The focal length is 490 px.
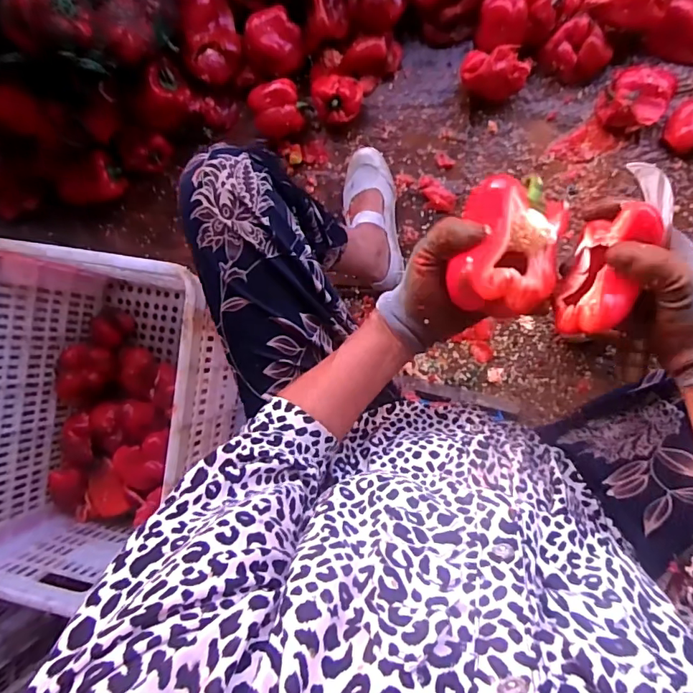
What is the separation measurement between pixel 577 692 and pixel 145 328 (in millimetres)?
881

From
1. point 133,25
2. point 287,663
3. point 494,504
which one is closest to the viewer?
point 287,663

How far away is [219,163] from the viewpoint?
452mm

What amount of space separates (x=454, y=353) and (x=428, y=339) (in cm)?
44.5

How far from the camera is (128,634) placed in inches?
7.95

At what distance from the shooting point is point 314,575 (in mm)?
236

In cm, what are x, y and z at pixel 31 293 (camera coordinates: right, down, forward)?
(-49.8, -8.2, 77.3)

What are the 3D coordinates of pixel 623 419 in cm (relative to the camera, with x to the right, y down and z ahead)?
(28.0, 7.4, 49.2)

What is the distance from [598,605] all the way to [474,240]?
0.857ft

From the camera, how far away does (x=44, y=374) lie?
82.1cm

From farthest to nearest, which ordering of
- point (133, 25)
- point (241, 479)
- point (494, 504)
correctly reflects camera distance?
point (133, 25)
point (241, 479)
point (494, 504)

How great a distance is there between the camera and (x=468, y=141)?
2.842 feet

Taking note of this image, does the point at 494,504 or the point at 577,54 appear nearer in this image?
the point at 494,504

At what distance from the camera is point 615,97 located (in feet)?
2.67

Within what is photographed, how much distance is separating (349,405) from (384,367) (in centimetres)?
4.7

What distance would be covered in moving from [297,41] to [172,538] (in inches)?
32.51

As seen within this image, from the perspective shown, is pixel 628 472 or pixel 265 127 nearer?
pixel 628 472

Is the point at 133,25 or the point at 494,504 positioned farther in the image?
the point at 133,25

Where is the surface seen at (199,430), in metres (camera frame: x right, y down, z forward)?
(-0.220, 0.126, 0.725)

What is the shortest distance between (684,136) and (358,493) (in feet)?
2.72

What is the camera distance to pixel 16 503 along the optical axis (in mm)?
783

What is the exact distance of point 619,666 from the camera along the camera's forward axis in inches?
8.62

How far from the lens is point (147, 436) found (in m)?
0.85
